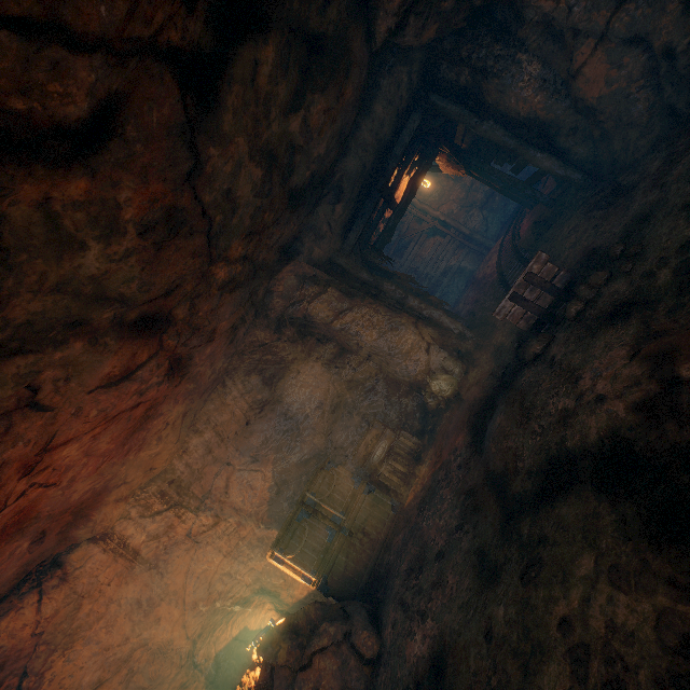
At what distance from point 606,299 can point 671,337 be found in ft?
4.47

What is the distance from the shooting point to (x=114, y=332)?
425 centimetres

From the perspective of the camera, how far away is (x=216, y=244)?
4.90 metres

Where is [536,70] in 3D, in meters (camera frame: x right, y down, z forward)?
(3.76, -5.39, 6.78)

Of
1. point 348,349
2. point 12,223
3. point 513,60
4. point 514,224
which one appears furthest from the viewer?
point 514,224

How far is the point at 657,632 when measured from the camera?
193 centimetres

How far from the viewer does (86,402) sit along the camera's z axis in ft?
14.3

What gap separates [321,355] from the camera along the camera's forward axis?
31.7ft

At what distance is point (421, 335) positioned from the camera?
8562mm

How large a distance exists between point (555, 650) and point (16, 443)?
5.21m

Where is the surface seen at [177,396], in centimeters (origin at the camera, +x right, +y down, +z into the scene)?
(-337, 103, 694)

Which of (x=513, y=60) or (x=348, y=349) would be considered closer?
(x=513, y=60)

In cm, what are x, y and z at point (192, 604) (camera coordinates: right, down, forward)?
(-357, 606, 806)

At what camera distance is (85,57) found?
2.10 metres

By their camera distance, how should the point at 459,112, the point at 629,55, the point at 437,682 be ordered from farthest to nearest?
the point at 459,112 → the point at 629,55 → the point at 437,682

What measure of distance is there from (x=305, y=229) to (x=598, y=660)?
8.13 m

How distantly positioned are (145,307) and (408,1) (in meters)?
6.07

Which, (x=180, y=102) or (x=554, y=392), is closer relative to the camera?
(x=180, y=102)

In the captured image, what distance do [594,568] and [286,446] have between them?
791cm

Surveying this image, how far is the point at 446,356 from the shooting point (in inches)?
333

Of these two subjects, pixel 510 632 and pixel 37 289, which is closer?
pixel 510 632

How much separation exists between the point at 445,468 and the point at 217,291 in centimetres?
492

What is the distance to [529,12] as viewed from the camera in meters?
6.06
